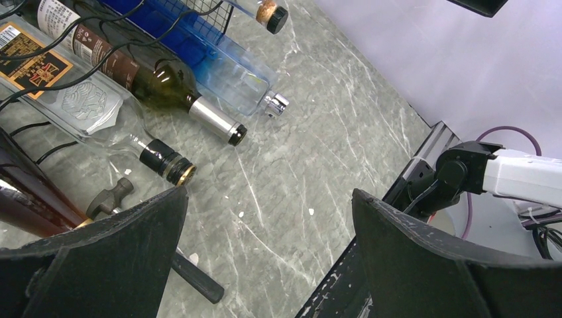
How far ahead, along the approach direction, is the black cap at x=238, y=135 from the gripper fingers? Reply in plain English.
I'd say 15.7 cm.
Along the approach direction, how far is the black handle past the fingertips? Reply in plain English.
Close to 1.4 cm.
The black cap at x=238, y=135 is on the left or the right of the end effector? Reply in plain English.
left
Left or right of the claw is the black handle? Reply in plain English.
Pretty sure it's left.
